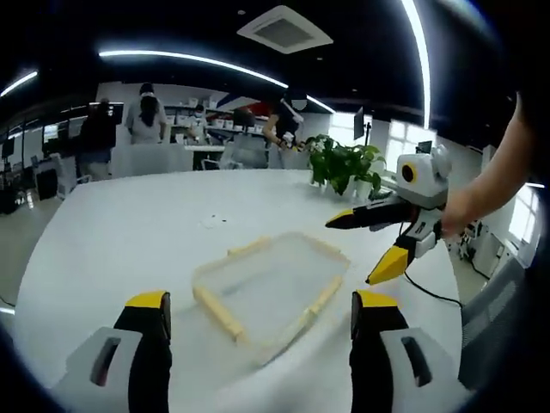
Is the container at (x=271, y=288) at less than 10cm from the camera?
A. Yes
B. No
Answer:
B
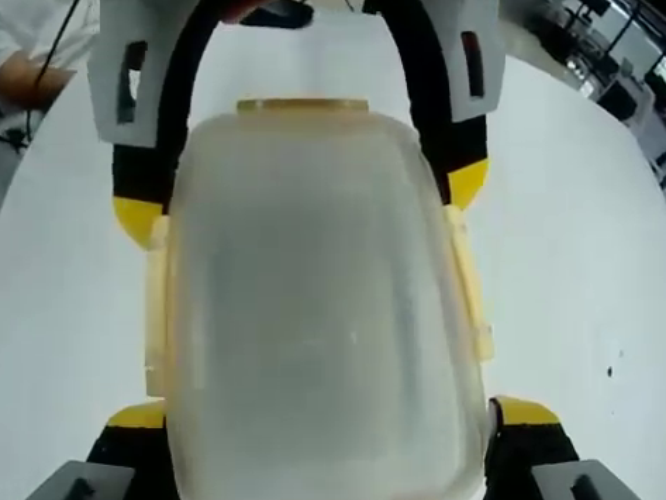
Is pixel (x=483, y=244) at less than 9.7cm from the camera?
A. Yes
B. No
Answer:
B
